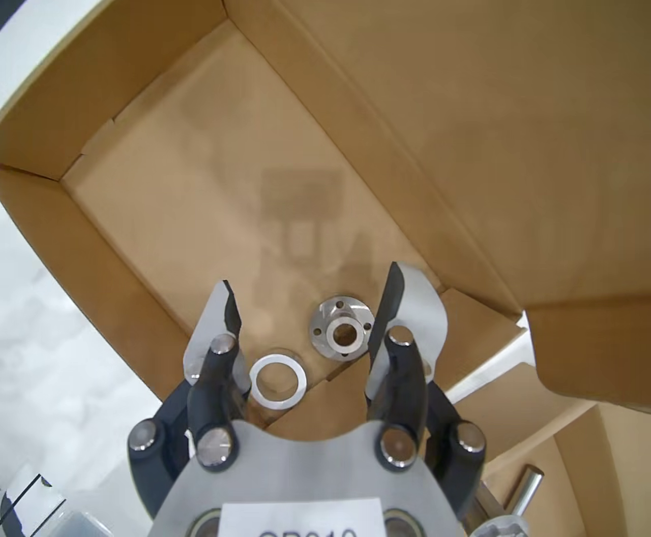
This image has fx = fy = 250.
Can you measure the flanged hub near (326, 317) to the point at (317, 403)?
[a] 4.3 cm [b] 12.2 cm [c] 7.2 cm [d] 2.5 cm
c

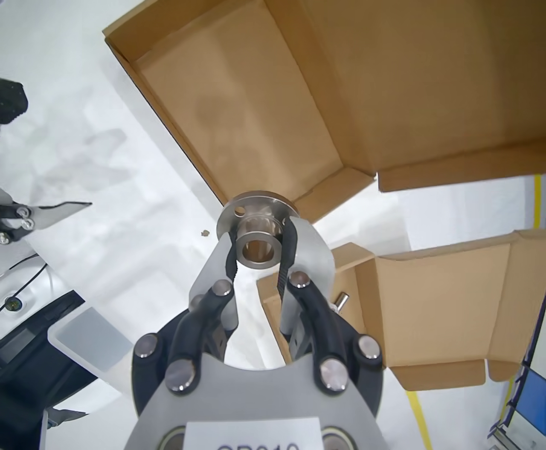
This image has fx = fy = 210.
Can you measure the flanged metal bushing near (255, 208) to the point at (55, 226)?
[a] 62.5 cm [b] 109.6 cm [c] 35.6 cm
c

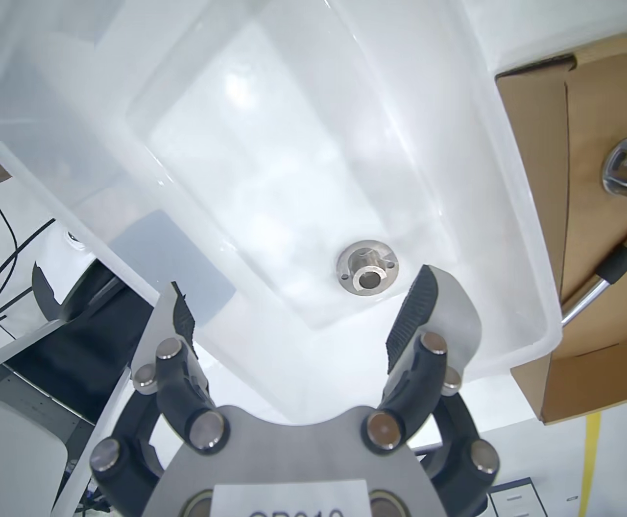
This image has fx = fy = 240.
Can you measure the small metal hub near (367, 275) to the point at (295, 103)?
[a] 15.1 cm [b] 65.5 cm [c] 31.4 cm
a

